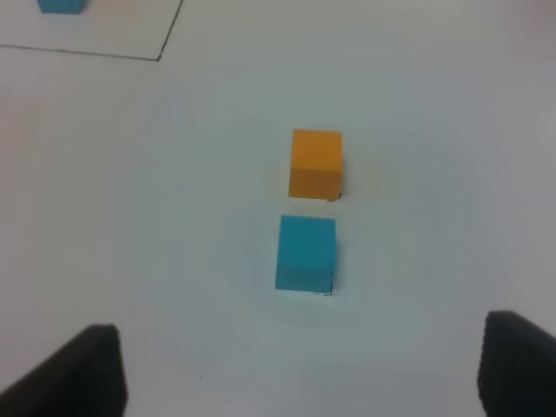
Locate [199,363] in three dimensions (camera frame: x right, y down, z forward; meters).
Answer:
(-0.055, 0.105, 0.363)

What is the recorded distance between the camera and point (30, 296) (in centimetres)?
38.5

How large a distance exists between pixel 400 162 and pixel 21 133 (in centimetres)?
33.5

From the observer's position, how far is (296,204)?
438 millimetres

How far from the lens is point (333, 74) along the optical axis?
20.74 inches

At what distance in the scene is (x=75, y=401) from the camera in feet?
0.311

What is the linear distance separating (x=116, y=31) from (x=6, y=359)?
342 millimetres

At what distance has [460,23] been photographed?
1.895 feet

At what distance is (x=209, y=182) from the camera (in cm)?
44.8

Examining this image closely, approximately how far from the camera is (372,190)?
44.9cm

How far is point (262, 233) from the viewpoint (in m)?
0.422

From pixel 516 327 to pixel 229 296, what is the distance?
300 millimetres

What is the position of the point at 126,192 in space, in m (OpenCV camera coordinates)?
(-0.127, -0.014, 0.439)

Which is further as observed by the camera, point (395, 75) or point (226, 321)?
point (395, 75)

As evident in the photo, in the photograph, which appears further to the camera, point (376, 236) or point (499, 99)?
point (499, 99)

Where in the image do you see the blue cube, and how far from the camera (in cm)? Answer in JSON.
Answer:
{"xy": [307, 254], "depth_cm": 36.7}

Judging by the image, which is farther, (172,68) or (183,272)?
(172,68)

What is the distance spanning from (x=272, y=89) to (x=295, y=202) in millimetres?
134
